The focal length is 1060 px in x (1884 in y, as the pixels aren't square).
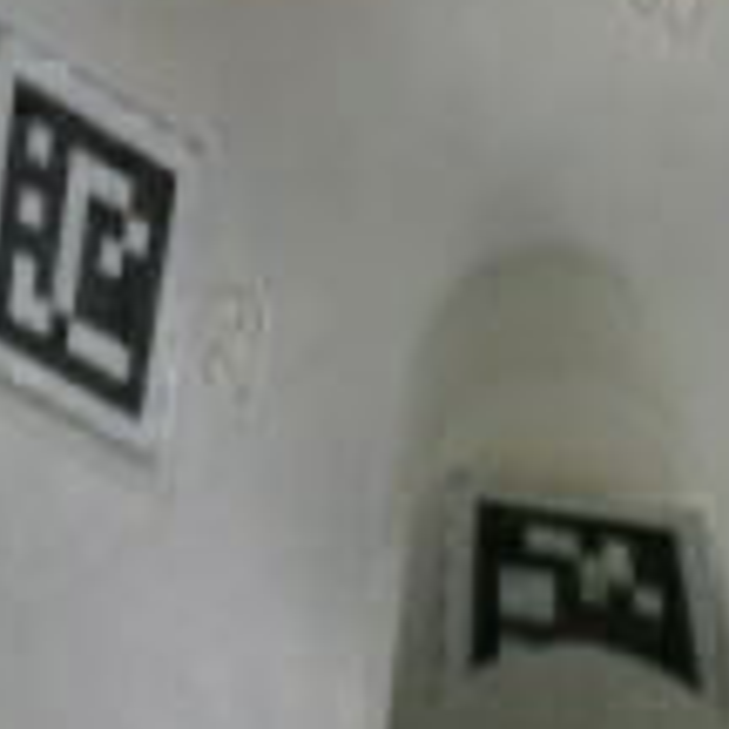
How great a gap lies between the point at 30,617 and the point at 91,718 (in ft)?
0.04

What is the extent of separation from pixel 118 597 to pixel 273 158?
4.7 cm

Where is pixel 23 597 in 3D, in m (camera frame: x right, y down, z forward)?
(-0.052, 0.020, 0.171)

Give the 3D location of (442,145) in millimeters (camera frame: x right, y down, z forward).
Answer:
(11, -17, 151)

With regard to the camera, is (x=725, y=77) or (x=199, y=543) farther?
(x=199, y=543)

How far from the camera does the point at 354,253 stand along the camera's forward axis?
155mm

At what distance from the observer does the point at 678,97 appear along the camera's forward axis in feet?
0.48

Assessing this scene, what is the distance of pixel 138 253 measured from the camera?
15.9 centimetres

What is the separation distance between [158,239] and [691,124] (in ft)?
0.25

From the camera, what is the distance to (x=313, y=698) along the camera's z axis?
16.9cm

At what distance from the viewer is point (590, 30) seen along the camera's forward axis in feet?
0.48

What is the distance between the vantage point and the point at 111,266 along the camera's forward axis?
0.16 meters

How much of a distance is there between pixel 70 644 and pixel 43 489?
0.048 feet

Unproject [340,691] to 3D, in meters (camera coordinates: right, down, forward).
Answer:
(-0.004, 0.029, 0.168)

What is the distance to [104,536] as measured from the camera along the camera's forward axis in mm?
168

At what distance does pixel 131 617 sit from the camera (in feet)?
0.56

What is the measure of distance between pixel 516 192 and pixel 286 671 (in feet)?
0.18

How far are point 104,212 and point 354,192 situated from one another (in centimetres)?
3.5

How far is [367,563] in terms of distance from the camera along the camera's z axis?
163mm
